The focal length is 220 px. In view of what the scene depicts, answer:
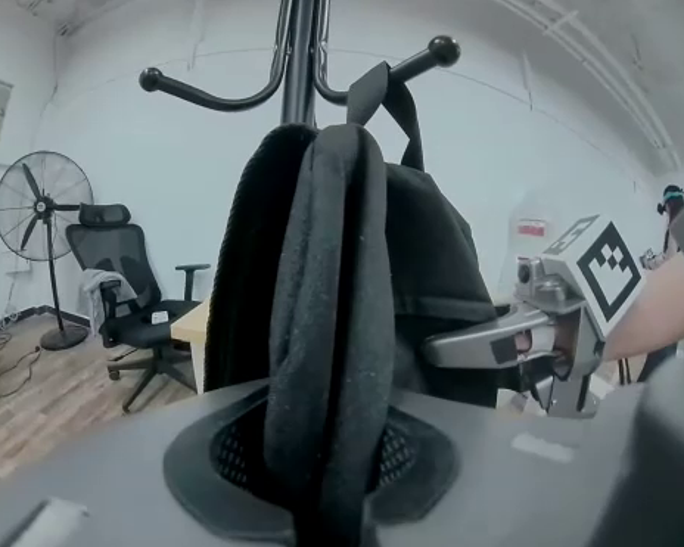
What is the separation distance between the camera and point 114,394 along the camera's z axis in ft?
2.344

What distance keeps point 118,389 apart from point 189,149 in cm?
147.2

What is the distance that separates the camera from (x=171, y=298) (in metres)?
1.183

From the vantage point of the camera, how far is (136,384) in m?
0.816

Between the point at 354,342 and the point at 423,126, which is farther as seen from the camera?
the point at 423,126

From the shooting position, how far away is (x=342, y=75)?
108.6cm

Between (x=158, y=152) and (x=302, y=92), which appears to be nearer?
(x=302, y=92)

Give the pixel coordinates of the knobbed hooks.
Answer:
(425, 53)

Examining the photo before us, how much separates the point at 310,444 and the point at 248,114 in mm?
1501

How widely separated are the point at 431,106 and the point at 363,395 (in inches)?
65.68

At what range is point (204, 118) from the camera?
1013mm

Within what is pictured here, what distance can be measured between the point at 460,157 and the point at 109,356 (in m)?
2.573

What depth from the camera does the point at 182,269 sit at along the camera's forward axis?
3.547ft

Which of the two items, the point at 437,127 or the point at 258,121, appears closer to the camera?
the point at 258,121

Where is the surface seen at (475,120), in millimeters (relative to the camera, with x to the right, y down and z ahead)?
(935, -1011, 1247)

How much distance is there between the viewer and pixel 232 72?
97.8cm

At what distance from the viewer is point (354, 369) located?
0.239 feet

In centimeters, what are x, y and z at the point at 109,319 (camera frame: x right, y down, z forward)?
(-116.8, 24.6, 75.3)
